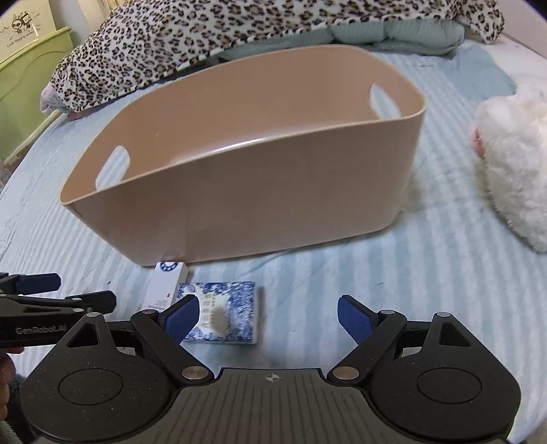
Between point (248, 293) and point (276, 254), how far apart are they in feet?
0.160

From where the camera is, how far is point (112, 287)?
232 mm

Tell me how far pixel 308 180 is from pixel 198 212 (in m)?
0.073

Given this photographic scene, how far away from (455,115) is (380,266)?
0.307 meters

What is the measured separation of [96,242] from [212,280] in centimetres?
19.0

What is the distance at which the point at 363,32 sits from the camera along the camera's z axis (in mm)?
461

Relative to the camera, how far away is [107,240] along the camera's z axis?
191mm

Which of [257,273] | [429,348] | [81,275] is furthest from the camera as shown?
[81,275]

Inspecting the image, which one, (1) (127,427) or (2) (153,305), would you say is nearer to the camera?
(1) (127,427)

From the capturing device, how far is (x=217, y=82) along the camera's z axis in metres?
0.260

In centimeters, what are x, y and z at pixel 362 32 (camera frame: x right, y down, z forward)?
(22.8, -52.8, 46.2)

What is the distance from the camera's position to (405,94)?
0.148m

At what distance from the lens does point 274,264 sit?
21.2 cm

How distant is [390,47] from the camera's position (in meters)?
0.480

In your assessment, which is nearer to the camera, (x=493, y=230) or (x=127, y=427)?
(x=127, y=427)

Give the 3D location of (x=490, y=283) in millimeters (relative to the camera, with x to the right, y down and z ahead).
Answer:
(186, 38, 158)

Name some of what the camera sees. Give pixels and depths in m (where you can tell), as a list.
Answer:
- blue-patterned box (225, 312): 0.174 m
- beige bin (239, 191): 0.148 m
- white box (164, 285): 0.203 m
- bed (342, 290)

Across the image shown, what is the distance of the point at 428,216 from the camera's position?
0.206 meters
